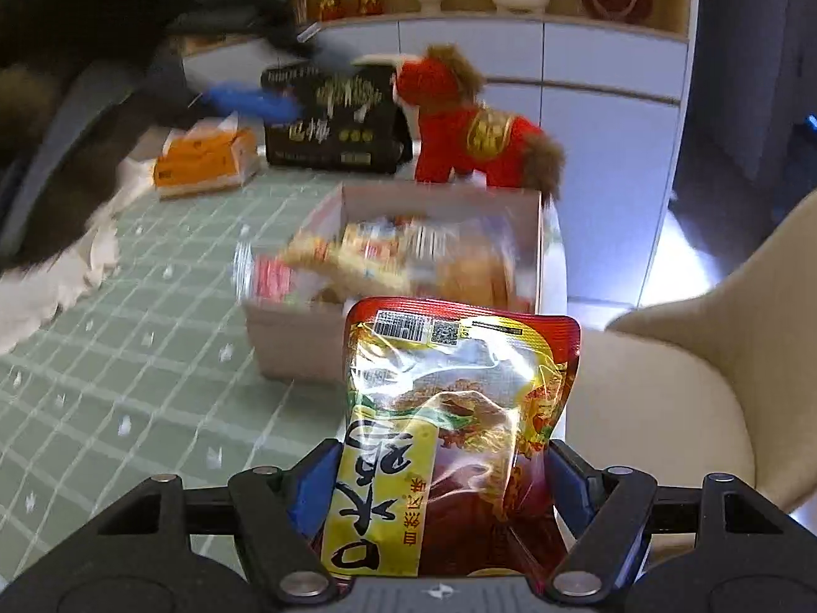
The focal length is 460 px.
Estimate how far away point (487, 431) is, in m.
0.122
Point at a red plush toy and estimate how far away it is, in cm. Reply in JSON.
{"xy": [465, 135], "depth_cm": 49.0}
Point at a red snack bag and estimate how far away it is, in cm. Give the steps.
Location: (458, 393)
Endpoints: (346, 434), (545, 448)
Size in the image = √((545 − 346)² + (448 − 434)²) = 199 px
Physical size ≈ 5.4 cm
Distance = focal length × physical size ÷ size in the image = 460 × 5.4 ÷ 199 = 12.5 cm
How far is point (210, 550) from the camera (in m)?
0.224
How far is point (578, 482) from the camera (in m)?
0.100
